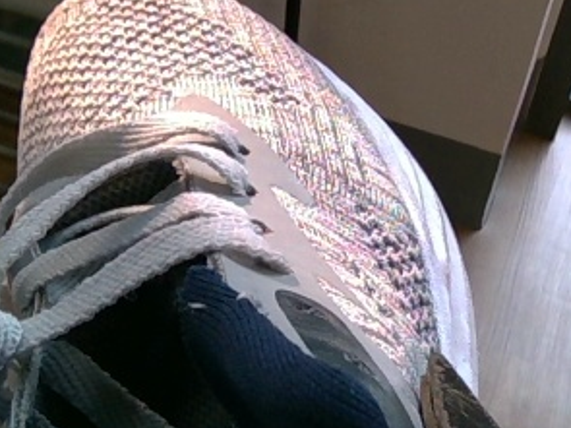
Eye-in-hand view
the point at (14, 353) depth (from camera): 0.100 m.
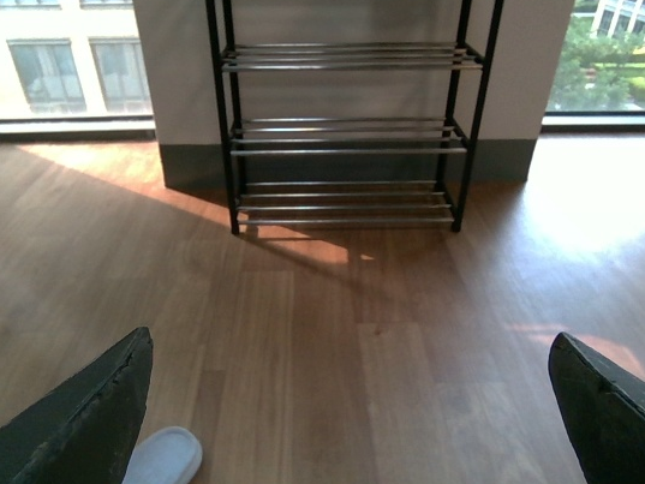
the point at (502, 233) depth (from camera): 1.061 m.
